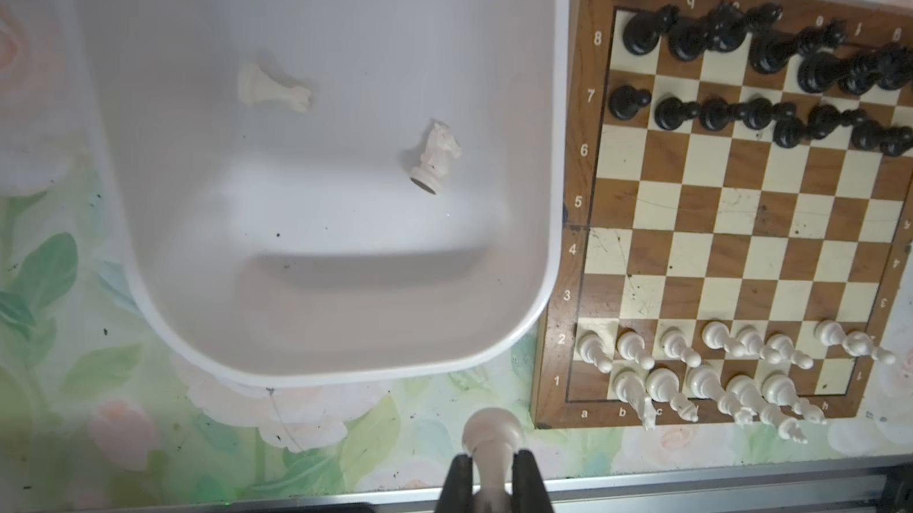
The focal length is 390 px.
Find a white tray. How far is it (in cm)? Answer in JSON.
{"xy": [417, 21], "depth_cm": 19.1}
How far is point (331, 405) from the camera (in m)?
0.235
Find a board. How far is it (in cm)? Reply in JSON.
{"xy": [735, 230], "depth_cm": 22.9}
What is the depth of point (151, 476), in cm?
22.8
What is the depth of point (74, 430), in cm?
21.6
